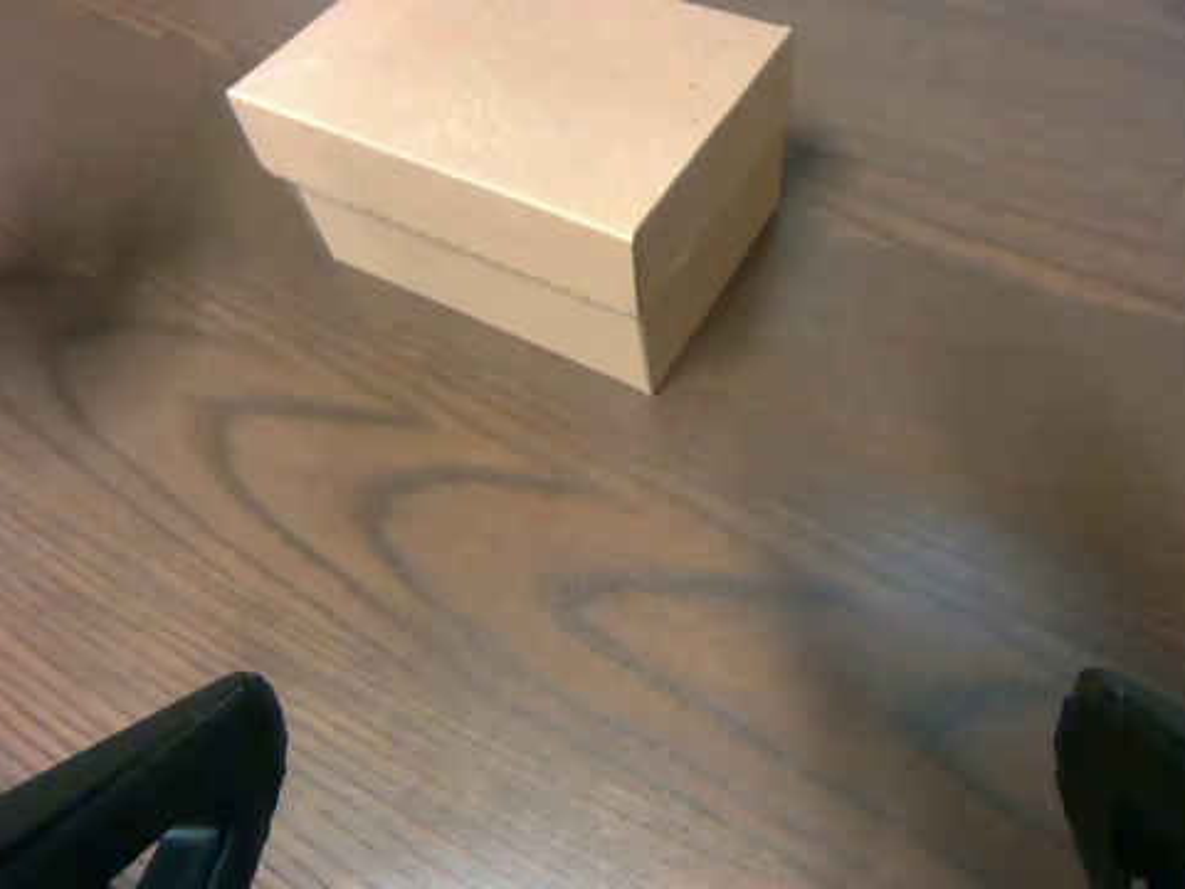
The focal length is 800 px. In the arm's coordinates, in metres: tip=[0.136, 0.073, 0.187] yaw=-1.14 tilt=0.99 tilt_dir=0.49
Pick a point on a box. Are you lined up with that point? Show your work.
Box: pixel (524, 146)
Where the gripper would land if it went straight down: (707, 867)
Offset right in the picture ≈ -0.061 m
Offset up in the picture ≈ 0.227 m
Picture right, in the arm's axes = (cos(yaw), sin(yaw)) = (cos(-1.14), sin(-1.14)) = (0.418, -0.909)
Picture up, in the arm's axes = (-sin(yaw), cos(yaw)) = (0.909, 0.418)
Move = offset right × picture right + offset up × picture up = -0.061 × (0.418, -0.909) + 0.227 × (0.909, 0.418) = (0.181, 0.150) m
Target = tip + move = (0.136, 0.073) + (0.181, 0.150) = (0.317, 0.223) m
Distance to move = √(0.181² + 0.150²) = 0.235 m
Lined up (within 0.02 m)? 0.235 ≥ 0.02, so no
